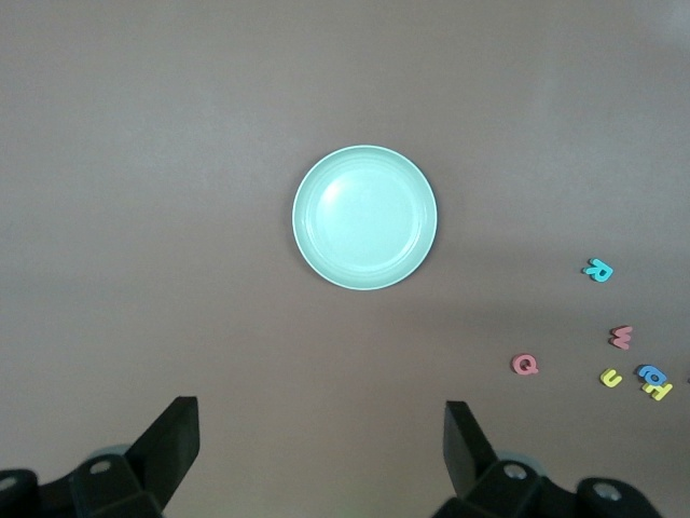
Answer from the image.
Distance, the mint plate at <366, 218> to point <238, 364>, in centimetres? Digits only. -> 29.5
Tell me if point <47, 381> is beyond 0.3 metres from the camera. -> yes
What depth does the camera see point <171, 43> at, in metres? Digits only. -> 0.569
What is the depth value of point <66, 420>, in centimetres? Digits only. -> 66.0
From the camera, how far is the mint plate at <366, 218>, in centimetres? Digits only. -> 59.6
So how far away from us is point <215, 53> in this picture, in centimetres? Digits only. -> 57.0
